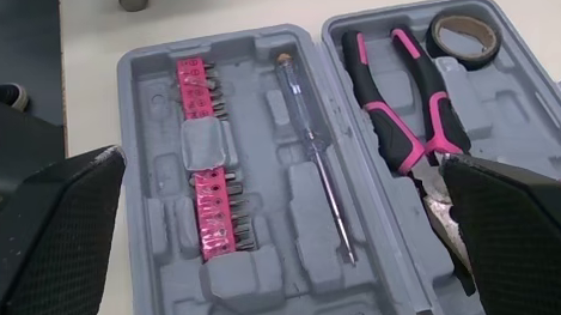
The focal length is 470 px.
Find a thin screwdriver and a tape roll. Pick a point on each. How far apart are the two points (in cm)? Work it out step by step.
Thin screwdriver: at (286, 68), depth ~ 28.9 cm
Tape roll: at (458, 25), depth ~ 30.7 cm
Offset across the image ~ 11.9 cm
Depth offset = 30.7 - 28.9 = 1.8 cm
Straight-line distance = sqrt(offset across the image**2 + depth offset**2) = sqrt(11.9**2 + 1.8**2) = 12.0 cm
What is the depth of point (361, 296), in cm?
21.9
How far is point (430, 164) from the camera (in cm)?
25.2
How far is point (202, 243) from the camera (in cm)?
22.9
